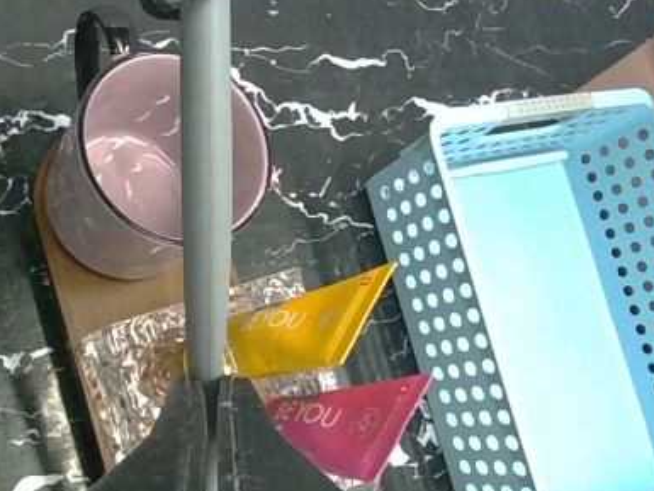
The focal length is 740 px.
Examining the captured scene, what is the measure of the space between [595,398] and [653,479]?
0.078 m

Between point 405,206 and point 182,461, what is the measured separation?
38.5 cm

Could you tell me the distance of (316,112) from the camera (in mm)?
503

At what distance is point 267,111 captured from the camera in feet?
1.583

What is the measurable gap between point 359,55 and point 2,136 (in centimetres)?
25.7

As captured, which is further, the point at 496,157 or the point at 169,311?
the point at 496,157

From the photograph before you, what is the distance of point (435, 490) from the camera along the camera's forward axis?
1.550 feet

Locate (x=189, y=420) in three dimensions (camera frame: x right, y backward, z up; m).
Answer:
(-0.021, -0.111, -0.027)

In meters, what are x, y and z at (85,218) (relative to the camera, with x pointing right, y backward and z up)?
(-0.106, -0.313, 0.012)

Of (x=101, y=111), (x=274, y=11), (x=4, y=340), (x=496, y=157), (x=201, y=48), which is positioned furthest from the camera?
(x=496, y=157)

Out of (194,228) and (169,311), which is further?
(169,311)

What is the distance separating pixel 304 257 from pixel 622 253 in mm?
256

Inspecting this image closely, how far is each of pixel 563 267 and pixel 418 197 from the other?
17.9 centimetres

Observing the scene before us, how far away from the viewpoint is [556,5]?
66.2 cm

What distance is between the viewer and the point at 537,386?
53.6 cm

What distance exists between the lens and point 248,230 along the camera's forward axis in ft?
1.484

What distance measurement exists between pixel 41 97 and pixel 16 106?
1.6 cm

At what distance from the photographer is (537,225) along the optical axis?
577 mm

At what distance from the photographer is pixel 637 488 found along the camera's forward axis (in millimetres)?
561

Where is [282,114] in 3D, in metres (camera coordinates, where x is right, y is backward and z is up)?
(-0.030, -0.487, 0.085)

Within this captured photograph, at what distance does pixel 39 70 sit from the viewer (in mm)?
408

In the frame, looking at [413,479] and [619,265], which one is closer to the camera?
[413,479]

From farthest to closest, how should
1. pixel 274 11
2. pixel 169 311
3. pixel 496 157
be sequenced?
1. pixel 496 157
2. pixel 274 11
3. pixel 169 311
